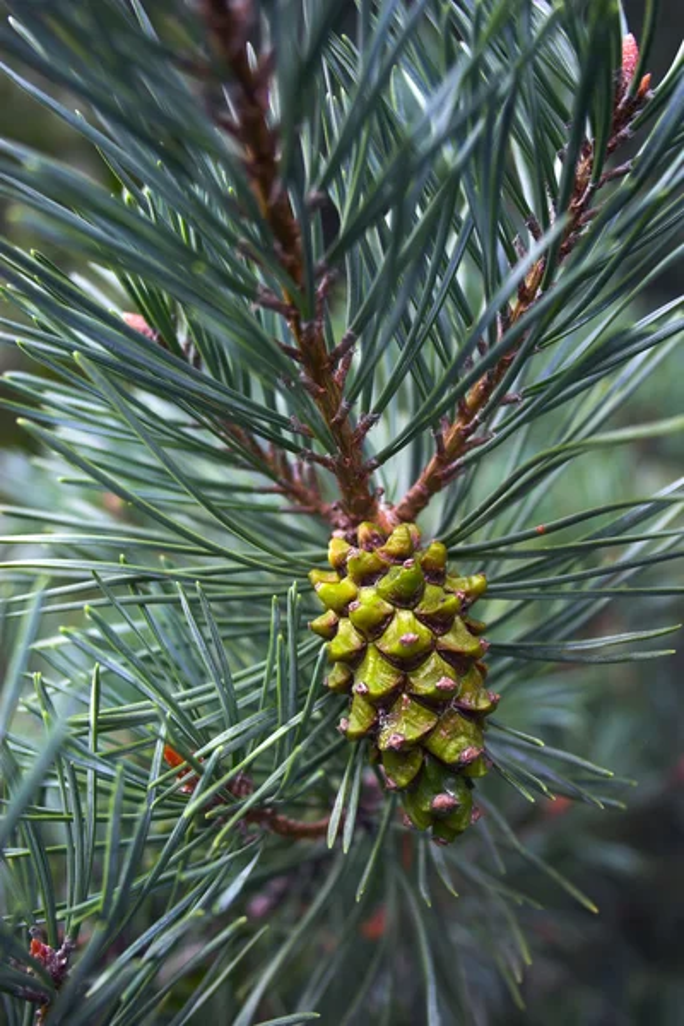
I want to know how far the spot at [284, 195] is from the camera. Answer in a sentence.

Along the camera's viewing axis, the spot at [284, 195] is 6.2 inches out.

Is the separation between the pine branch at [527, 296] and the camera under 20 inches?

yes

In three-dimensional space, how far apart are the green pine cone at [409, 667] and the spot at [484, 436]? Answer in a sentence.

The green pine cone at [409, 667] and the spot at [484, 436] sit about 1.5 inches from each other.

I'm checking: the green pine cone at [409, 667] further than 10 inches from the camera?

no

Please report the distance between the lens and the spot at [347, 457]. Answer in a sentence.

Along the camera's viewing axis, the spot at [347, 457] is 7.5 inches out.

